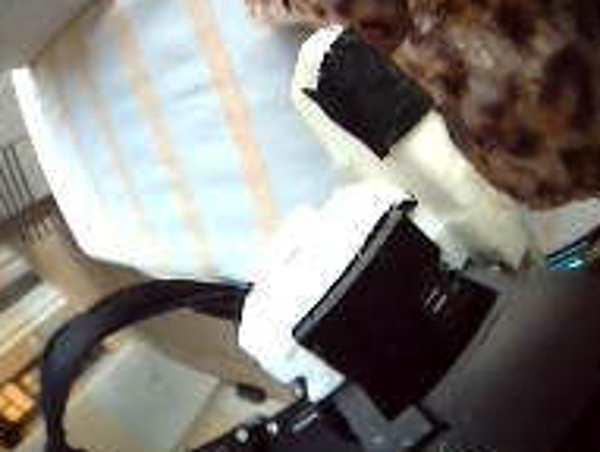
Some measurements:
What is the distance between the surface at (158, 321) and the surface at (4, 167), measured point to point? No need to be exact.
Answer:
2.31 m
What is the distance between the surface at (186, 368) and the surface at (208, 324), measured point to point? No need to be exact.
Answer:
1.69 m
What is the distance between the surface at (39, 61) and the surface at (202, 105), measured point to point? No need to be exact.
Answer:
0.24 m
is the surface at (4, 167) nearer to camera compared to the surface at (39, 61)
Write 1 for yes and 0 for no.
Answer:
0
Estimate depth: the surface at (158, 321). No need to be exact.
Answer:
2.37 m
quick q: the surface at (208, 324) farther from cam than the surface at (202, 105)? Write 1 for yes and 0 for no.
Answer:
1
